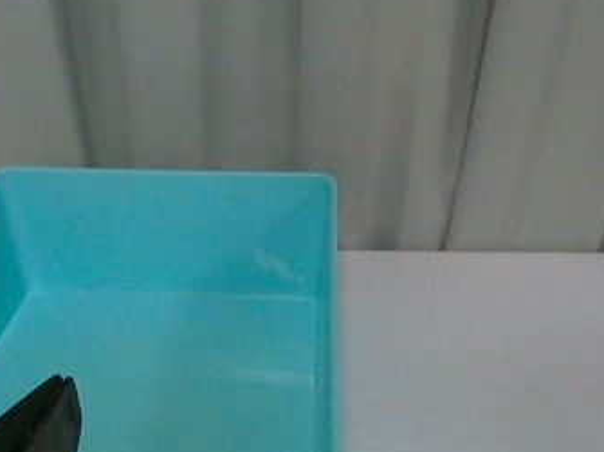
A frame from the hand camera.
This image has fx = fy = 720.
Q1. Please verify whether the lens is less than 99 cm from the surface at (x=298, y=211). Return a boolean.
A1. True

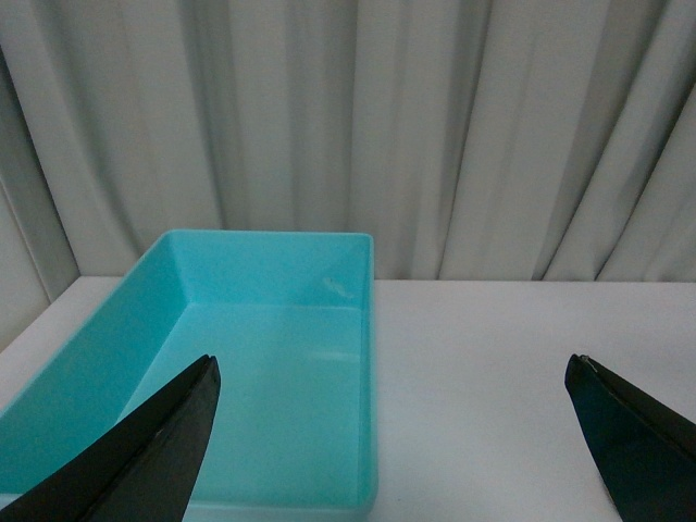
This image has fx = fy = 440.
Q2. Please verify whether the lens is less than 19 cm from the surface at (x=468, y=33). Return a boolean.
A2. False

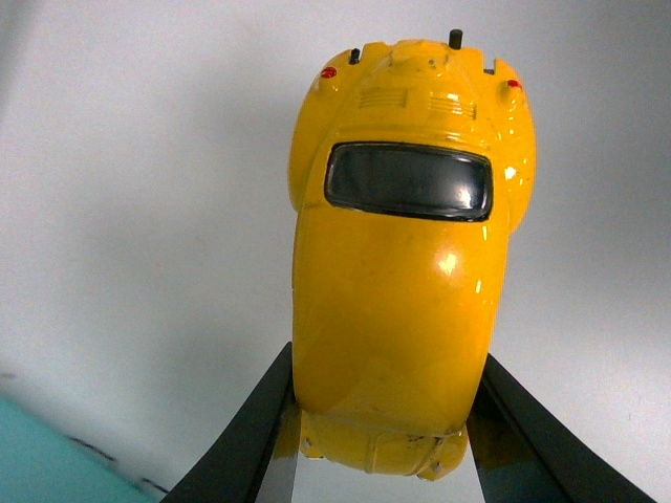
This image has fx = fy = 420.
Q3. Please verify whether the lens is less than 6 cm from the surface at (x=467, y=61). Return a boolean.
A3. False

